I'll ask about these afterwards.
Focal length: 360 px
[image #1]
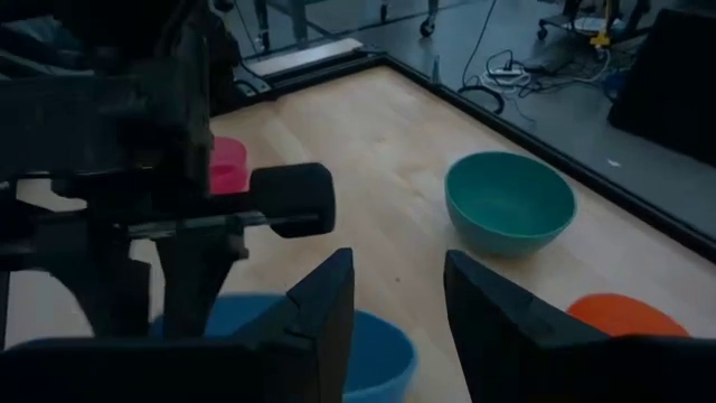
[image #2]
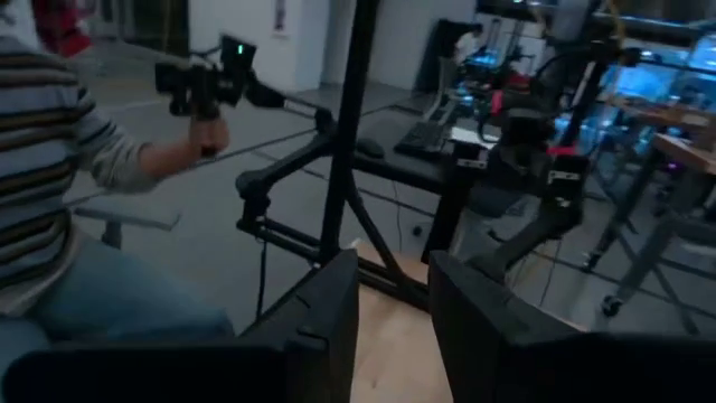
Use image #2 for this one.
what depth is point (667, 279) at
260.4 cm
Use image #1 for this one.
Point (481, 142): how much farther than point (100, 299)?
46.6 cm
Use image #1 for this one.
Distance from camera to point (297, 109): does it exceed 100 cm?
No
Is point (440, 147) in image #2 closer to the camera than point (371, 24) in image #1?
Yes
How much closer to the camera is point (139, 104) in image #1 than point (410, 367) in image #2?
55.4 cm
